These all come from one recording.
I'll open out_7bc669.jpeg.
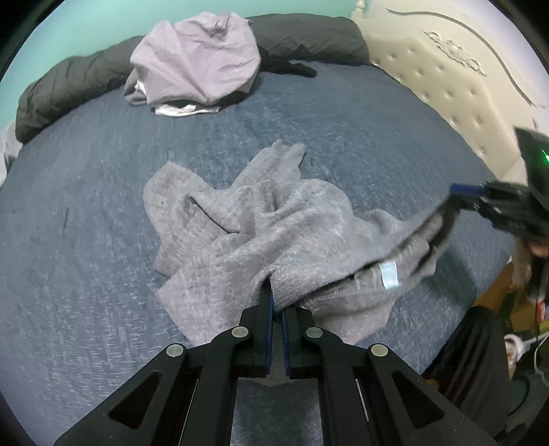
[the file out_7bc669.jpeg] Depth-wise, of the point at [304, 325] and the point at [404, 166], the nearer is the point at [304, 325].
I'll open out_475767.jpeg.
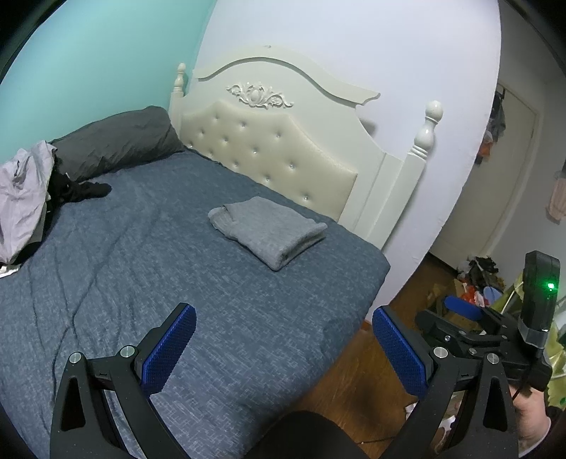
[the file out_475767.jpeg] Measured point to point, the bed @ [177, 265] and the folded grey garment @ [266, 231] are 0.250m apart.
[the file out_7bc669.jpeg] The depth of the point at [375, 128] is 0.539m.
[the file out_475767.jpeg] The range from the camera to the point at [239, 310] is 0.428m.
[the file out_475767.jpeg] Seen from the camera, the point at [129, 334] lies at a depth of 0.316m.
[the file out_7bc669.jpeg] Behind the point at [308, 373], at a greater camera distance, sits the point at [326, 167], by 0.339m.
